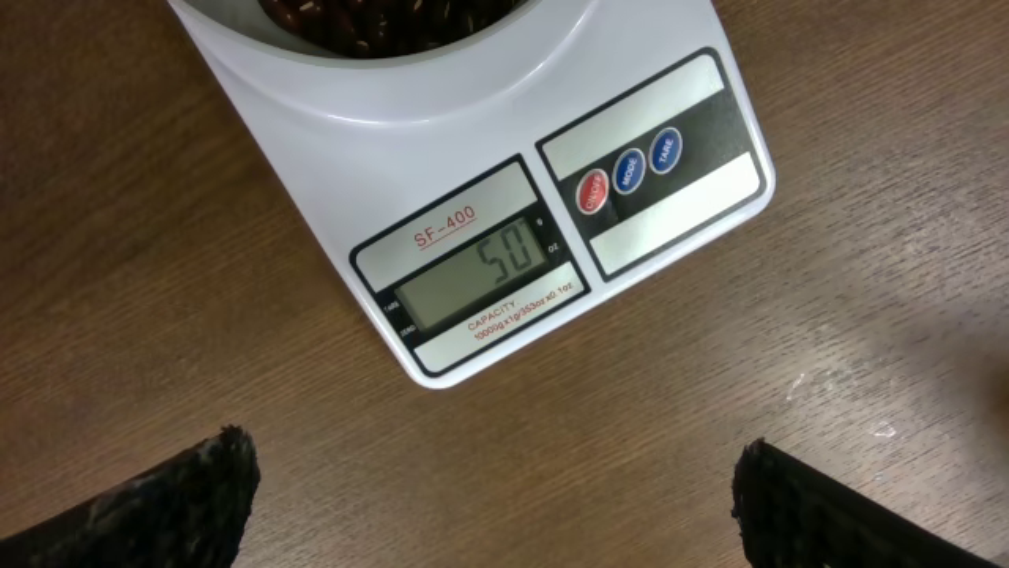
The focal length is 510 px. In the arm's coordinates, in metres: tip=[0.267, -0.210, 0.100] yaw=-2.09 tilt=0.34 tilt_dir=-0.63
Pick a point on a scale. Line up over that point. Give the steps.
Scale: at (472, 237)
Where the gripper would land: (493, 347)
Offset right in the image ≈ -0.008 m
Offset up in the image ≈ 0.039 m
Image right, in the arm's axes = (cos(yaw), sin(yaw)) = (cos(-2.09), sin(-2.09)) = (-0.496, -0.868)
Image up, in the arm's axes = (-sin(yaw), cos(yaw)) = (0.868, -0.496)
Move = offset right × image right + offset up × image up = -0.008 × (-0.496, -0.868) + 0.039 × (0.868, -0.496) = (0.038, -0.012) m
New position = tip + move = (0.267, -0.210) + (0.038, -0.012) = (0.305, -0.222) m
Distance to move = √(0.038² + (-0.012)²) = 0.040 m
Lined up to begin with (within 0.02 m)? 0.040 ≥ 0.02, so no
